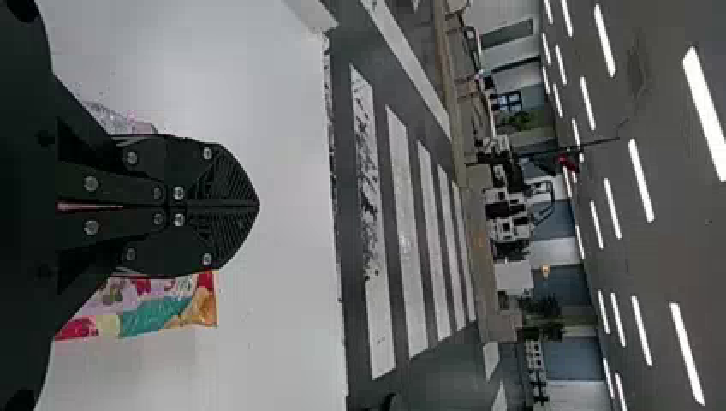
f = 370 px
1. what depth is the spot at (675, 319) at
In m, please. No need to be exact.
5.03 meters.
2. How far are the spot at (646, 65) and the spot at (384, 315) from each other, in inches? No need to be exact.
184 inches.
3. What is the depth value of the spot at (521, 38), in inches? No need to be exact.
541 inches.
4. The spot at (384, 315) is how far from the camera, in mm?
2655 millimeters.
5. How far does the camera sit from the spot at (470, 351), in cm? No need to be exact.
510 centimeters.
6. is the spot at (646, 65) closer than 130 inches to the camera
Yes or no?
No.
